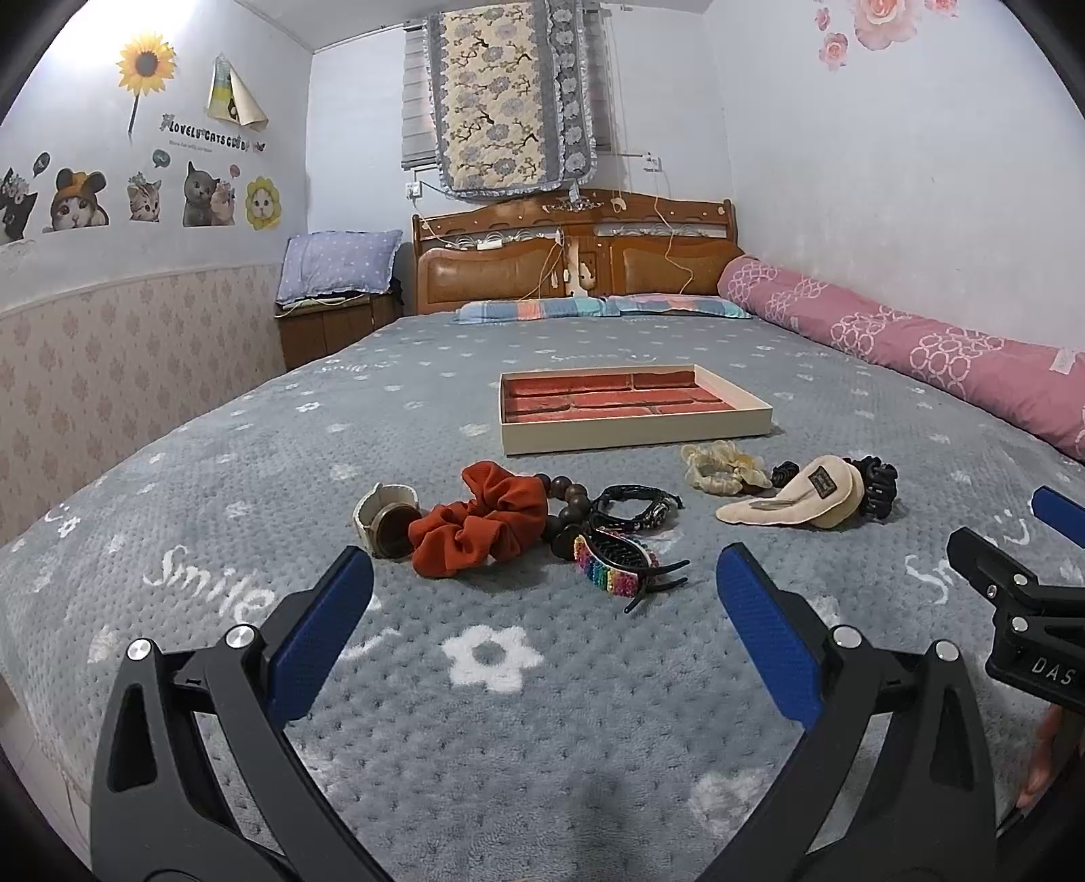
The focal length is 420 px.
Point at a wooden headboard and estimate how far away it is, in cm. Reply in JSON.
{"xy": [536, 246], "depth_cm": 202.9}
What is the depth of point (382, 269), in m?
1.900
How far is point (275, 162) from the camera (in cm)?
161.6
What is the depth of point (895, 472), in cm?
26.3
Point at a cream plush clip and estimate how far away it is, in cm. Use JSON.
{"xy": [826, 491], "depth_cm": 27.4}
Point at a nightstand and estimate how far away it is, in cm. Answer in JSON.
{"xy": [314, 332], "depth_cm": 189.6}
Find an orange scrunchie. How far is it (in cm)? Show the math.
Position in the image: (502, 522)
Opposite edges: (408, 534), (546, 496)
Span in the image = sqrt((546 - 408)**2 + (534 - 496)**2) = 143 px
True span ~ 9.7 cm
Depth = focal length * true span / span in the image = 420 * 9.7 / 143 = 28.5 cm
